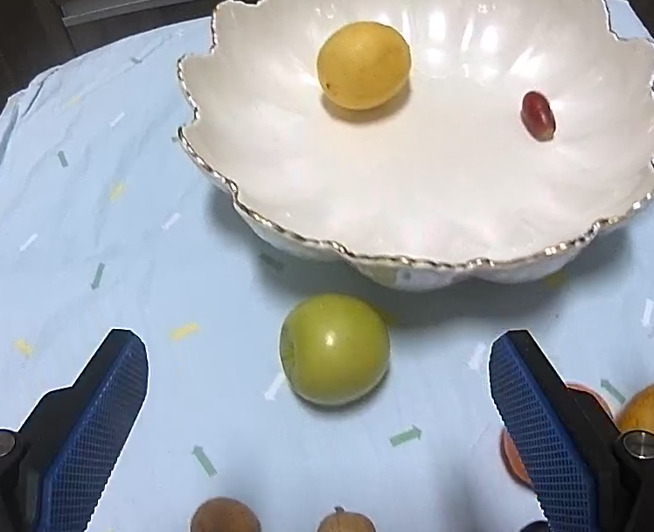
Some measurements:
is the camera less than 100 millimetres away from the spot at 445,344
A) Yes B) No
B
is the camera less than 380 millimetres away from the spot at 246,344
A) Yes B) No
A
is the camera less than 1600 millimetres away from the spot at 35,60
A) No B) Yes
B
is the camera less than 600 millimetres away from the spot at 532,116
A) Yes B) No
A
